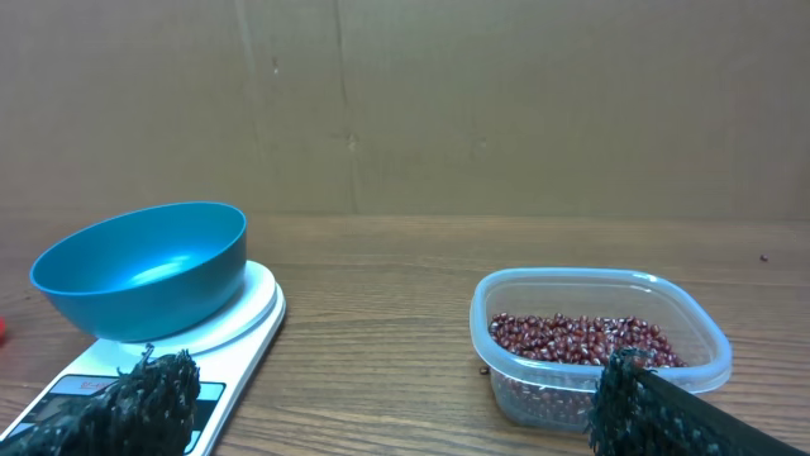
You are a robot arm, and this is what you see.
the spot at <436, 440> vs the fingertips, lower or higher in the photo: lower
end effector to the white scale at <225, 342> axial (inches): 7.9
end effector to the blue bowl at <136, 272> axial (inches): 11.2
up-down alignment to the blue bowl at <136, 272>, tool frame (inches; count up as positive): -5.7
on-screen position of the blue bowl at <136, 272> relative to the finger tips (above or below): above
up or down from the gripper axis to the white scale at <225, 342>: down
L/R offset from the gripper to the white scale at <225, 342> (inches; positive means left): +5.9
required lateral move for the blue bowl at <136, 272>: left
